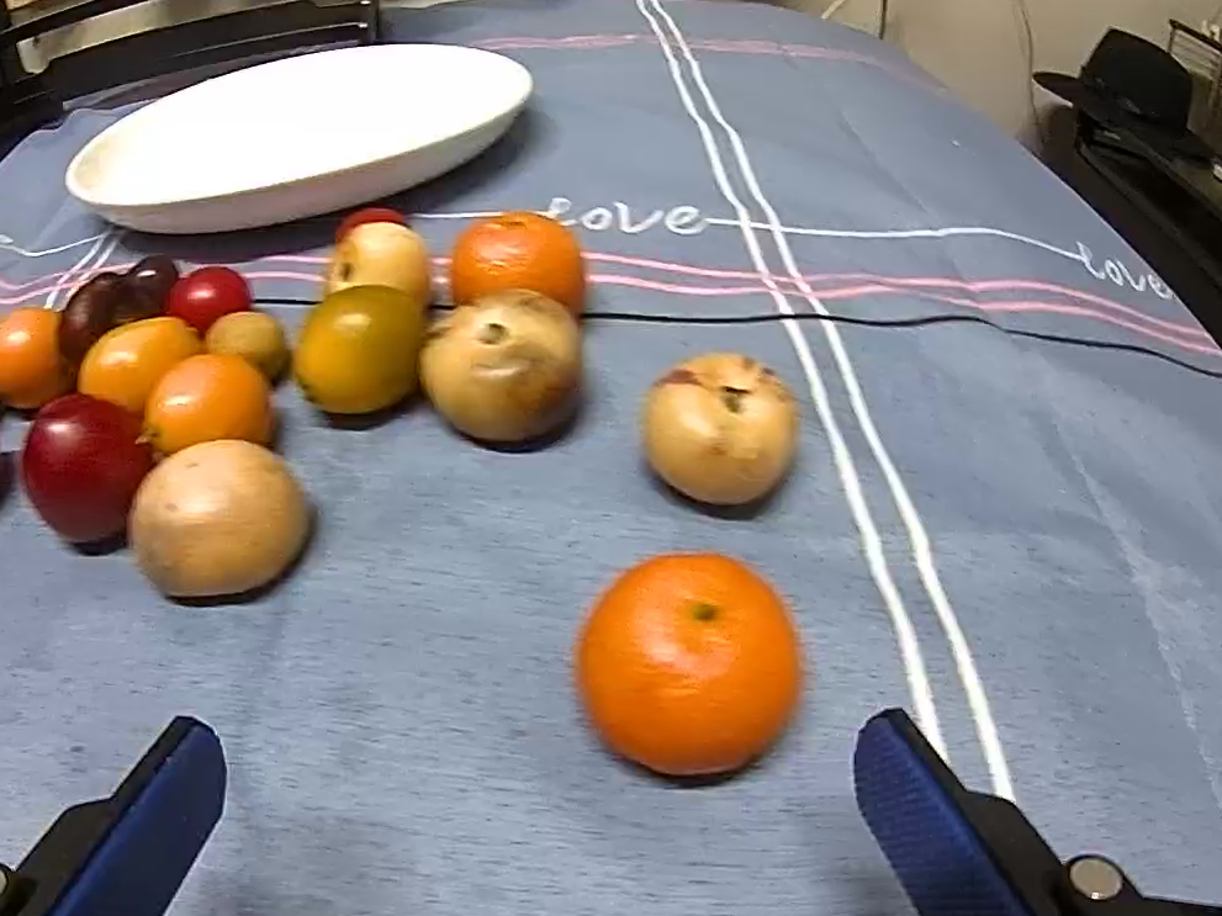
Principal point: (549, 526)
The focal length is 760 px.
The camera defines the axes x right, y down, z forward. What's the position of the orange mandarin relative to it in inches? (1.0, 1.1, 5.0)
